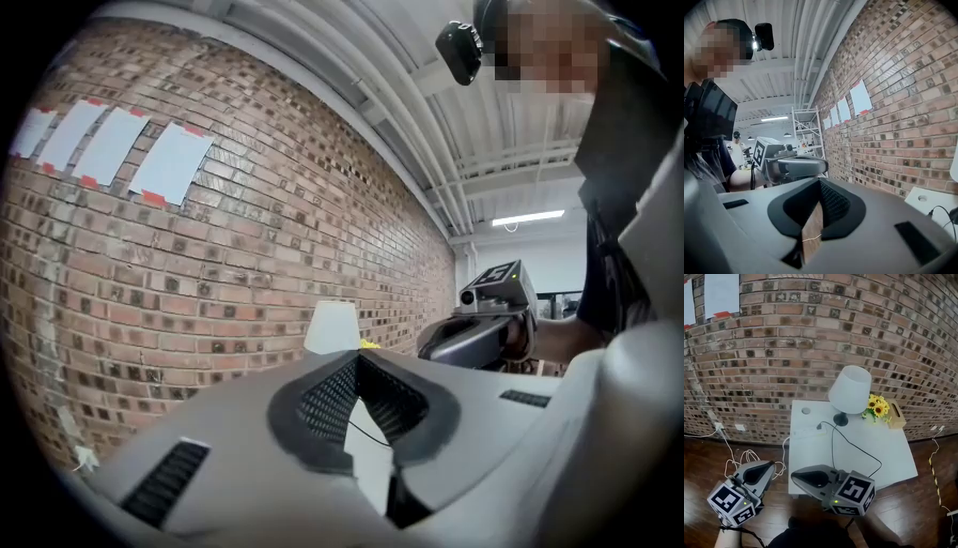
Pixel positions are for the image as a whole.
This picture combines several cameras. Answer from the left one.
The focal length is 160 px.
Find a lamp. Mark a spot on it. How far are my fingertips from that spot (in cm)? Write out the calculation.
Where the fingertips would meet: pixel (363, 342), depth ≈ 11.0 cm
Lamp: pixel (332, 325), depth ≈ 51.5 cm
Forward = object depth − fingertip depth = 51.5 − 11.0 = 40.5 cm
Right of the fingertips ≈ -7.5 cm
Down from the fingertips ≈ 13.9 cm
Distance = √(forward² + right² + down²) = √(40.5² + (-7.5)² + 13.9²) = 43.5 cm
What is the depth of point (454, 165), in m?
1.36
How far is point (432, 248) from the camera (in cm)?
209.4
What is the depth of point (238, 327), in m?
0.47
